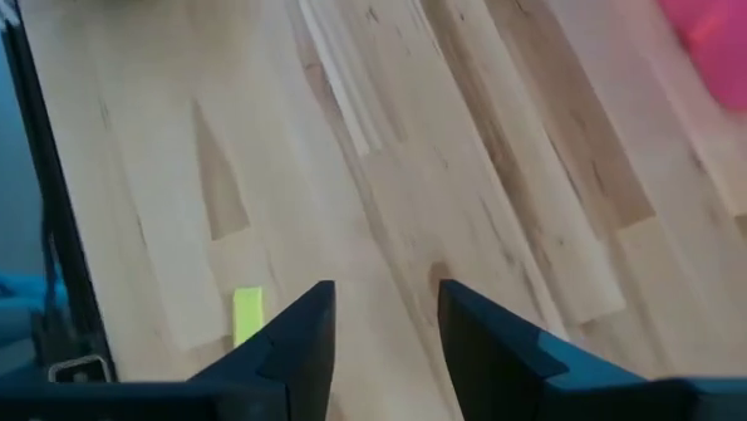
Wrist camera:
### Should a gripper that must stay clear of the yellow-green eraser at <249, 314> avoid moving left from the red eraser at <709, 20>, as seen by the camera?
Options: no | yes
yes

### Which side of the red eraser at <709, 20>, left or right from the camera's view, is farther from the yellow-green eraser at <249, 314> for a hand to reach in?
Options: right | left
right

